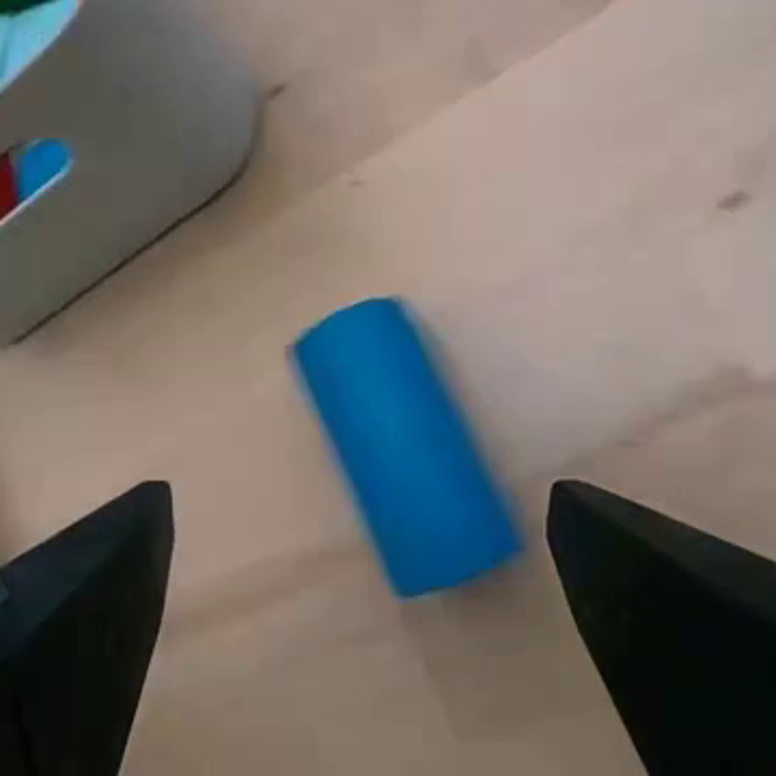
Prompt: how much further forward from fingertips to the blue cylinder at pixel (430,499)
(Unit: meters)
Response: Moving straight along its axis, the tool tip reaches the level of the blue cylinder after 0.035 metres.

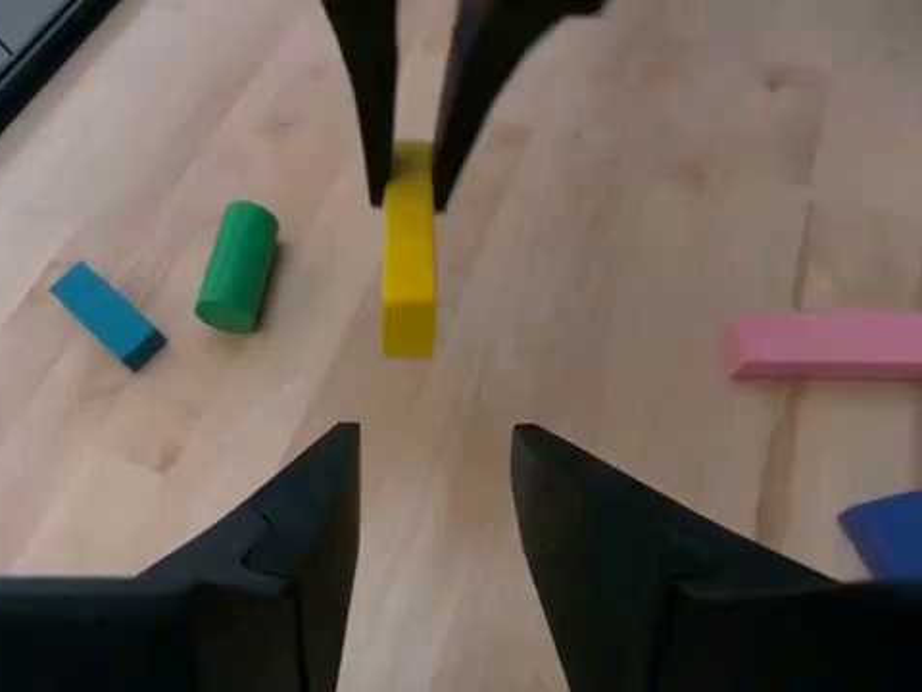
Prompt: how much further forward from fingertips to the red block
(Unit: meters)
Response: Moving straight along its axis, the tool tip reaches the level of the red block after 0.136 metres.

